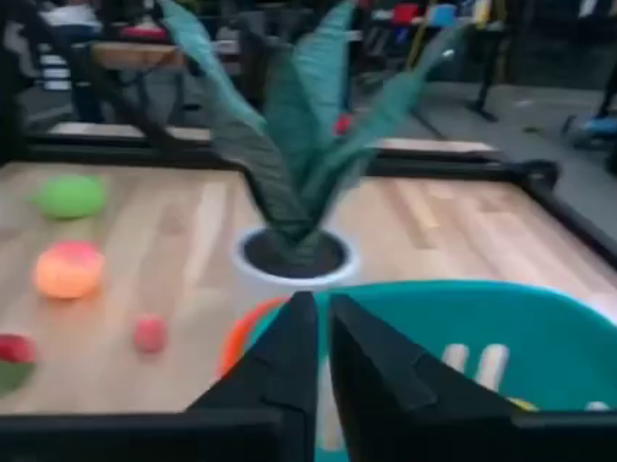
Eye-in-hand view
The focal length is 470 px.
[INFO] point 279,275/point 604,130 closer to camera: point 279,275
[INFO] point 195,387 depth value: 0.32 m
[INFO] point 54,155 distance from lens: 0.62 m
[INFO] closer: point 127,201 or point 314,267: point 314,267
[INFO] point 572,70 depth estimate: 3.90 m
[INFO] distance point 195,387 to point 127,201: 0.30 m
